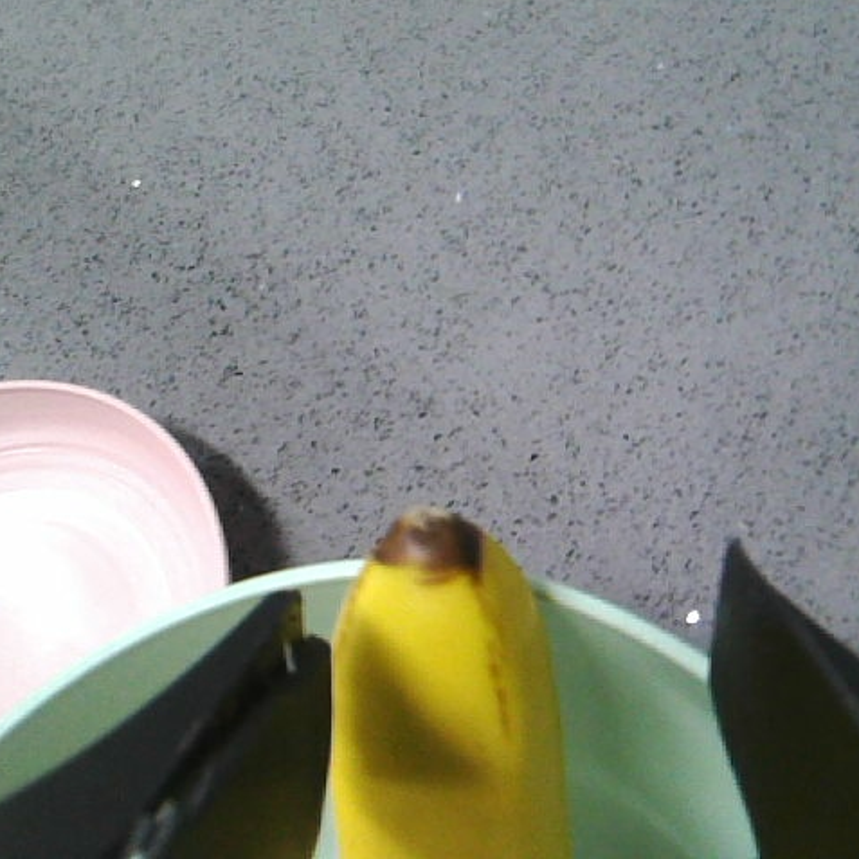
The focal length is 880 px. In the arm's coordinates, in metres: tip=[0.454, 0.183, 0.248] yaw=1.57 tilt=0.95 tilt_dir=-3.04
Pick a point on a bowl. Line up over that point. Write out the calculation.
Bowl: pixel (652, 786)
Spot straight below the gripper: (550, 711)
Error right in the picture ≈ 0.015 m
Error up in the picture ≈ -0.003 m
Picture right, in the arm's axes = (cos(yaw), sin(yaw)) = (cos(1.57), sin(1.57)) = (0.001, 1.000)
Picture up, in the arm's axes = (-sin(yaw), cos(yaw)) = (-1.000, 0.001)
Move = error right * picture right + error up * picture up = 0.015 * (0.001, 1.000) + (-0.003) * (-1.000, 0.001) = (0.003, 0.015) m
New position = tip + move = (0.454, 0.183) + (0.003, 0.015) = (0.457, 0.198) m
Distance to move = sqrt(0.003^2 + 0.015^2) = 0.015 m
Lined up before the move (within 0.02 m)? 0.015 < 0.02, so yes
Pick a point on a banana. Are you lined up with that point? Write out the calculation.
Banana: pixel (449, 769)
Spot straight below the gripper: (550, 711)
Error right in the picture ≈ -0.014 m
Error up in the picture ≈ -0.010 m
Picture right, in the arm's axes = (cos(yaw), sin(yaw)) = (cos(1.57), sin(1.57)) = (0.001, 1.000)
Picture up, in the arm's axes = (-sin(yaw), cos(yaw)) = (-1.000, 0.001)
Move = error right * picture right + error up * picture up = -0.014 * (0.001, 1.000) + (-0.010) * (-1.000, 0.001) = (0.010, -0.014) m
New position = tip + move = (0.454, 0.183) + (0.010, -0.014) = (0.464, 0.169) m
Distance to move = sqrt(0.010^2 + (-0.014)^2) = 0.017 m
Lined up (within 0.02 m)? 0.017 < 0.02, so yes
